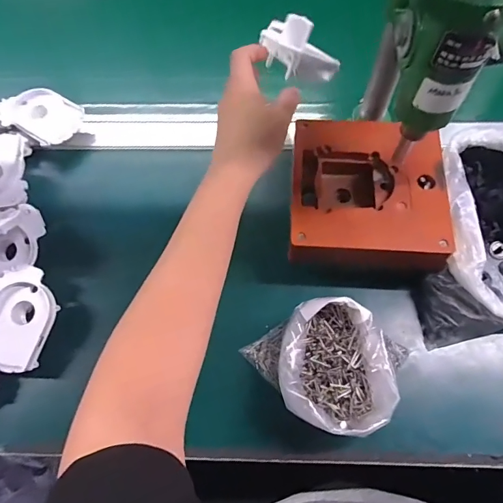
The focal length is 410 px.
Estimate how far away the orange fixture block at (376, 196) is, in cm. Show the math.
Edges: (290, 202), (449, 202)
True span ≈ 16.9 cm
Span in the image = 449 − 290 = 159 px
Depth = focal length × true span ÷ span in the image = 410 × 16.9 ÷ 159 = 43.6 cm
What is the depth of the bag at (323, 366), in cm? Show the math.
Edges: (293, 311), (388, 423)
True span ≈ 13.3 cm
Span in the image = √((388 − 293)² + (423 − 311)²) = 147 px
Depth = focal length × true span ÷ span in the image = 410 × 13.3 ÷ 147 = 37.1 cm
